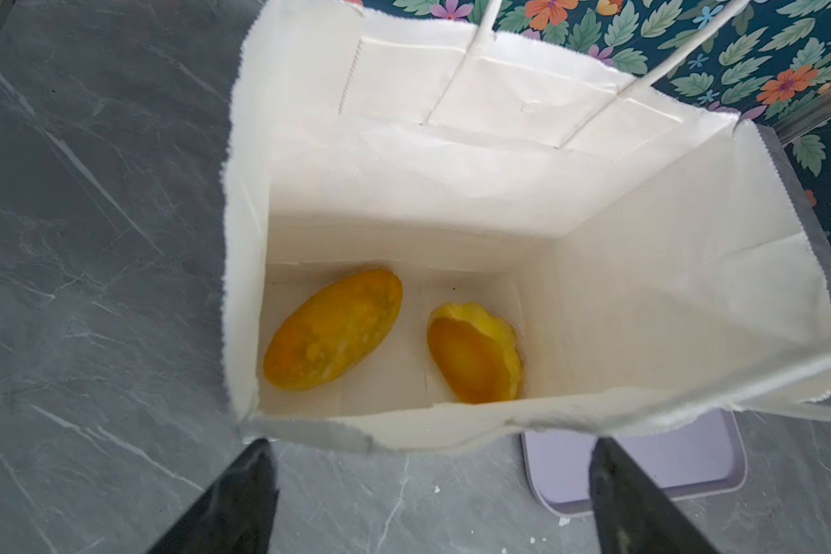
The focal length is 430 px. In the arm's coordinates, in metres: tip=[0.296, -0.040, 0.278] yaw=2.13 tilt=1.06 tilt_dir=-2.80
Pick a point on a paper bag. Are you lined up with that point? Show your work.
Paper bag: at (417, 115)
Going straight down, the gripper lands at: (297, 490)
Error right in the picture: about 0.003 m
Error up in the picture: about 0.124 m
Picture right, in the arm's axes = (cos(yaw), sin(yaw)) = (cos(2.13), sin(2.13)) = (-0.531, 0.848)
Picture up, in the arm's axes = (-sin(yaw), cos(yaw)) = (-0.848, -0.531)
Move = error right * picture right + error up * picture up = 0.003 * (-0.531, 0.848) + 0.124 * (-0.848, -0.531) = (-0.107, -0.063) m
Goal = tip + move = (0.296, -0.040) + (-0.107, -0.063) = (0.189, -0.103) m
Distance to move = sqrt((-0.107)^2 + (-0.063)^2) = 0.124 m
Lined up (within 0.02 m)? 0.124 >= 0.02, so no
